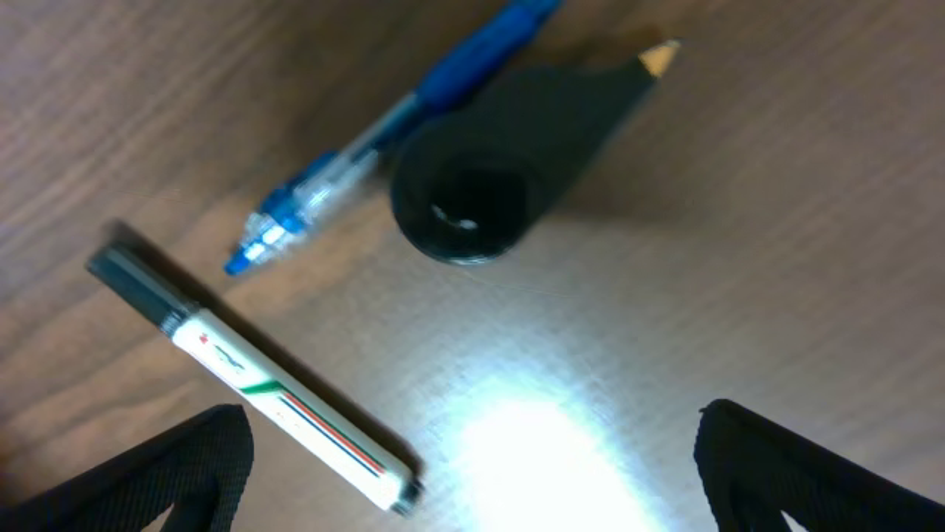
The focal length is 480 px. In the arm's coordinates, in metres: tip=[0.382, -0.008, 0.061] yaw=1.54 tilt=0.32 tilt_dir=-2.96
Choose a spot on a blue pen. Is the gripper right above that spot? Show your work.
Blue pen: at (300, 206)
Where the gripper would land: (483, 338)
Gap right in the picture ≈ -0.061 m
Gap up in the picture ≈ 0.046 m
Picture right, in the arm's axes = (cos(yaw), sin(yaw)) = (cos(1.54), sin(1.54)) = (0.031, 1.000)
Picture up, in the arm's axes = (-sin(yaw), cos(yaw)) = (-1.000, 0.031)
Move = gap right · picture right + gap up · picture up = -0.061 · (0.031, 1.000) + 0.046 · (-1.000, 0.031) = (-0.048, -0.060) m
New position = tip + move = (0.382, -0.008) + (-0.048, -0.060) = (0.334, -0.068) m
Length of the move = √((-0.048)² + (-0.060)²) = 0.077 m
Lined up (within 0.02 m)? 0.077 ≥ 0.02, so no
